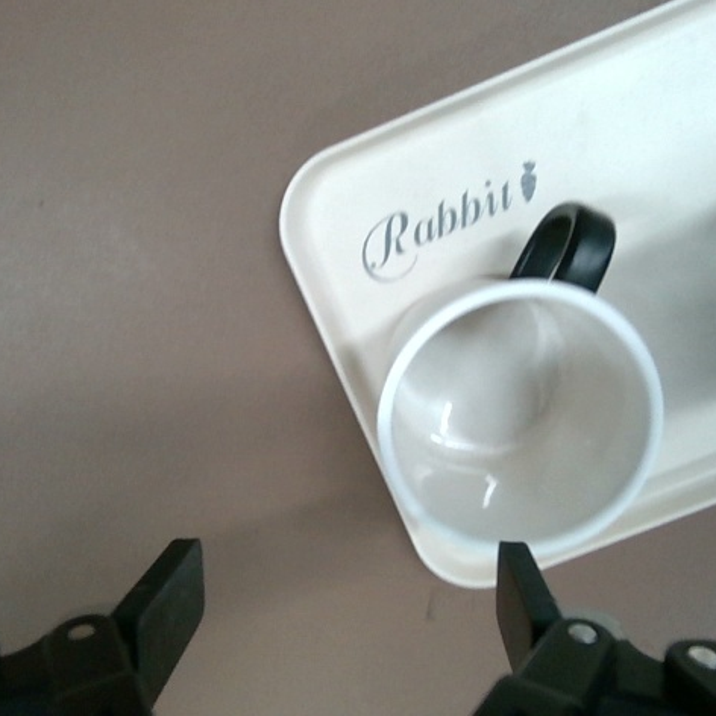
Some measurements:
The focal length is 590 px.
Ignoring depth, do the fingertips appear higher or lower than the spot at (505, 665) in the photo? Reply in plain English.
The fingertips are higher in the photo.
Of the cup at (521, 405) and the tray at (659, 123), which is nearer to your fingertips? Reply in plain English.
Go with the cup.
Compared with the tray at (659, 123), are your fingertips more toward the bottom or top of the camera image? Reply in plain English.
The fingertips are nearer the bottom of the camera image than the tray at (659, 123).
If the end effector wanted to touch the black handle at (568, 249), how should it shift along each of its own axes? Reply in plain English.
Move 7.2 centimetres right, 9.6 centimetres up and 4.2 centimetres forward.
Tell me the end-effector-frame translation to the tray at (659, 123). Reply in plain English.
Using the gripper's own axes, the move from the fingertips to the tray at (659, 123) is 13.0 centimetres right, 15.7 centimetres up and 10.7 centimetres forward.
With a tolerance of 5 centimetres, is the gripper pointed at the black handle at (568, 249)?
No.
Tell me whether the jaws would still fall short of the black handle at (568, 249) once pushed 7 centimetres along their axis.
No.
